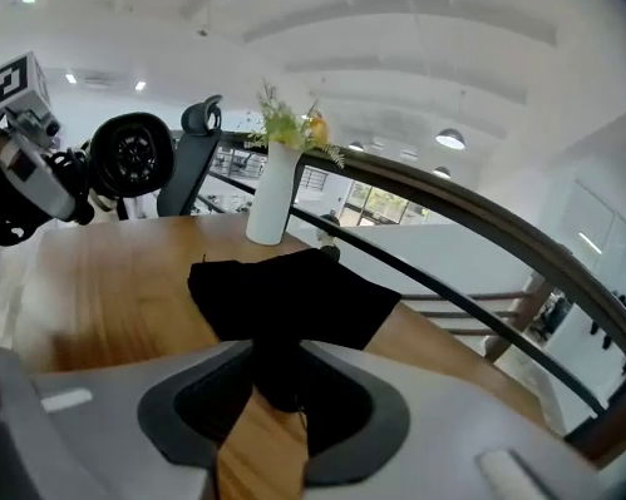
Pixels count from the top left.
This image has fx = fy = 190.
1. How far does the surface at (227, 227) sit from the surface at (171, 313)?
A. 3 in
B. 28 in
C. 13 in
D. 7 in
C
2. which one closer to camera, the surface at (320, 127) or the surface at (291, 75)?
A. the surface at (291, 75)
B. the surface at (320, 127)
B
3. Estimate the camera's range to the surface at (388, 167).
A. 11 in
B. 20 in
B
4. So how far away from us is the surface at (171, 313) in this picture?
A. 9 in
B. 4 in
A
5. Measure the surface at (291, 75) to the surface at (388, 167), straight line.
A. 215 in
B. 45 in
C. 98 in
A
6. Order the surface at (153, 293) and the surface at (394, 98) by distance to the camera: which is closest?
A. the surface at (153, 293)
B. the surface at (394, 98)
A
